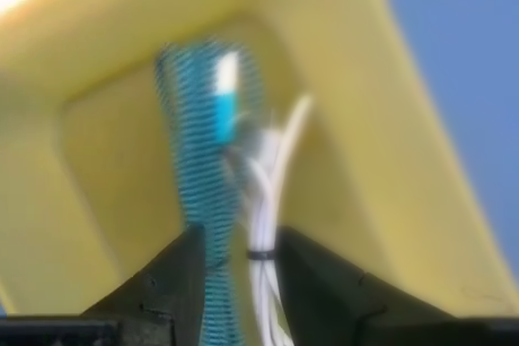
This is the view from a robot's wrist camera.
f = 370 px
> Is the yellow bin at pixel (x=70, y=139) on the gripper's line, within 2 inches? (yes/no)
No
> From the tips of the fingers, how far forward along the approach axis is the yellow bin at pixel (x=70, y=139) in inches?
3 inches
